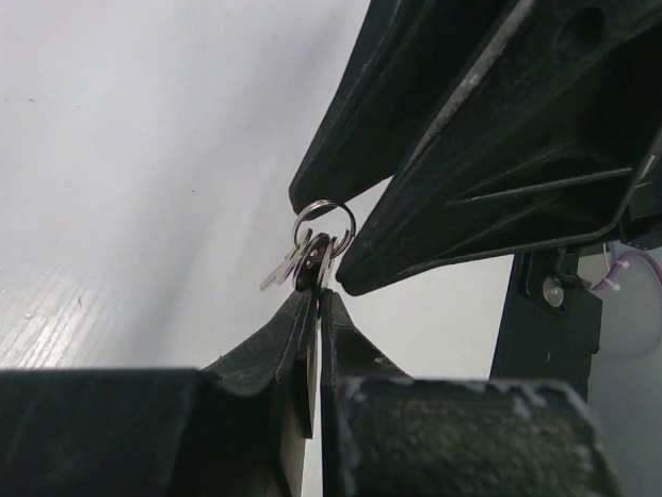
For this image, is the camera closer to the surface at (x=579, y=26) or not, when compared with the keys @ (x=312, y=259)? Yes.
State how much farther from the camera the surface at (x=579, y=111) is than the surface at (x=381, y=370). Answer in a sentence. Subtracting the depth of the surface at (x=381, y=370) from that of the surface at (x=579, y=111) gives 0.8 in.
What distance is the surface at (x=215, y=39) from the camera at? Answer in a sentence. The z-distance from the camera to the surface at (x=215, y=39) is 11.5 in.
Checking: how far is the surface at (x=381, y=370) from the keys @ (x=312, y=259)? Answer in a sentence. The estimated distance from the keys @ (x=312, y=259) to the surface at (x=381, y=370) is 2.2 in.
